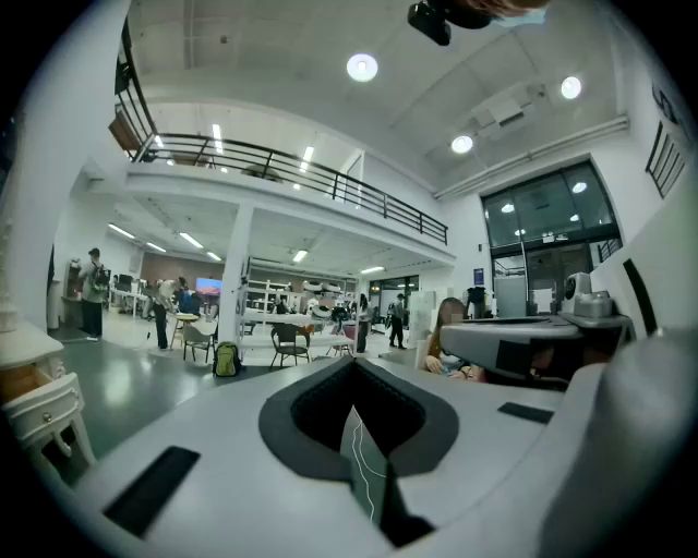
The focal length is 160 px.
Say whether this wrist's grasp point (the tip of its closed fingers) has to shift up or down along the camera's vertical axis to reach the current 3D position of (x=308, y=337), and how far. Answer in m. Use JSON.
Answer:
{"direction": "down", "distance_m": 0.808}

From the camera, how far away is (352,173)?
153.48 inches

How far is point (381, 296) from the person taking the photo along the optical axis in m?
5.772

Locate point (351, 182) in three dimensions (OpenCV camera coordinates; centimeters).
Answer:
(1.1, -208.9, 336.1)

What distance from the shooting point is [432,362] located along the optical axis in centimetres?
90.6

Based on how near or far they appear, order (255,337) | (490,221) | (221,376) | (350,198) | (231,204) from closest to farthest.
(221,376) → (231,204) → (255,337) → (350,198) → (490,221)

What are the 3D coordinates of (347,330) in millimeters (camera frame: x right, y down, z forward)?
(-74, 1048, 3059)

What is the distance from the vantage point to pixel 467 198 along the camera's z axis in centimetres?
423.8

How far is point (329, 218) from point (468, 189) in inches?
170.39

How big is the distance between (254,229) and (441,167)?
5.499 meters

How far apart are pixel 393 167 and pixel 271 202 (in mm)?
3380

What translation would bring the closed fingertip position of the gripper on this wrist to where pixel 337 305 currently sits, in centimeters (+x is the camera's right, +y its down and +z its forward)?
(-26.8, 50.8, 297.7)

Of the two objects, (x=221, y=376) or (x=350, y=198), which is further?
(x=350, y=198)

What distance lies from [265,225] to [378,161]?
10.661ft

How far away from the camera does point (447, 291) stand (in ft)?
14.387

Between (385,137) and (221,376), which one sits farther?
(385,137)

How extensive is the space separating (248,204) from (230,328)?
5.968ft

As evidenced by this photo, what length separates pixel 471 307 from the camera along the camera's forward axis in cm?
386.5

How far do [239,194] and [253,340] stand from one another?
2.275 metres

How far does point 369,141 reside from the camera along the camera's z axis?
10.837ft

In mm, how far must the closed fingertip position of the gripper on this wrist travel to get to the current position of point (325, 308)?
2730

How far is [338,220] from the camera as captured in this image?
287.9 centimetres

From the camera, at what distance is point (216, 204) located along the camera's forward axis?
204.6 centimetres

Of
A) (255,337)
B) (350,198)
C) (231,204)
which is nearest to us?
(231,204)

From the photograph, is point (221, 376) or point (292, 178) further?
point (292, 178)

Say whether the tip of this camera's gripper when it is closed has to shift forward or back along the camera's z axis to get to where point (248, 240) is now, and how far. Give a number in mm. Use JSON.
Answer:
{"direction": "forward", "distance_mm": 2048}

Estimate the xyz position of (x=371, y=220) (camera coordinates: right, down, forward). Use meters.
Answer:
(0.400, -1.108, 3.154)
